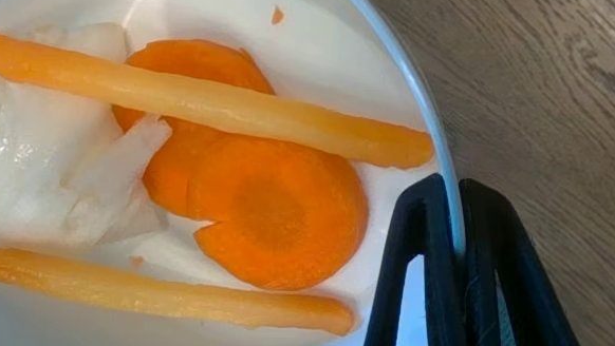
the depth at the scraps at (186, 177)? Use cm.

about 15.7 cm

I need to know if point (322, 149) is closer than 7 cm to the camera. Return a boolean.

false

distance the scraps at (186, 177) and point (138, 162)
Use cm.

about 1.0 cm

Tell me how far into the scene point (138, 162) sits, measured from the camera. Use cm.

about 15.6 cm

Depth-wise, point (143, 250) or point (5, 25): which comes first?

point (5, 25)

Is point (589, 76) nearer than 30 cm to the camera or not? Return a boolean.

false

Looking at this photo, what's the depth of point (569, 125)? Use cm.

about 66.5 cm

